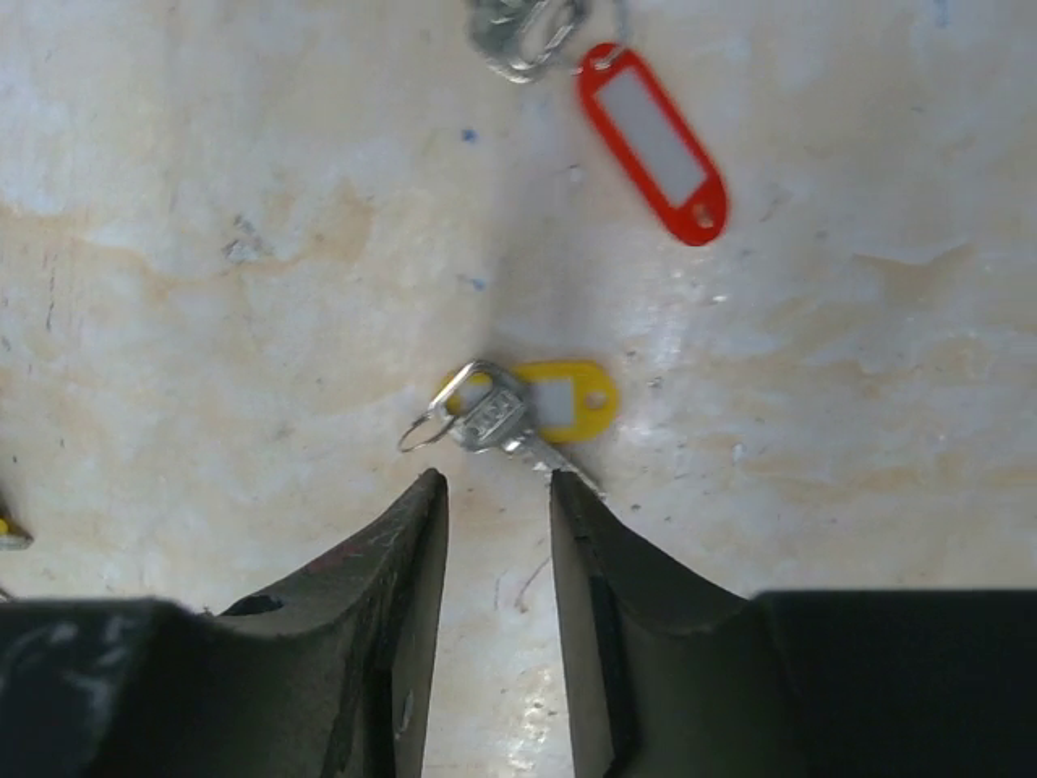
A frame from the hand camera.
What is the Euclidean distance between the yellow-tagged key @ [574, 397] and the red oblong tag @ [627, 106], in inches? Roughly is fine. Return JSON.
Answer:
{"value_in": 3}
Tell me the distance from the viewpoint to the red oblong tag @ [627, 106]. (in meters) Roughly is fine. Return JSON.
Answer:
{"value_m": 0.13}
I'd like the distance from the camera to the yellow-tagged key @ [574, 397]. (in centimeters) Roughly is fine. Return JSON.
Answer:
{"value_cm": 17}
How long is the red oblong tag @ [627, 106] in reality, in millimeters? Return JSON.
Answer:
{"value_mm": 47}
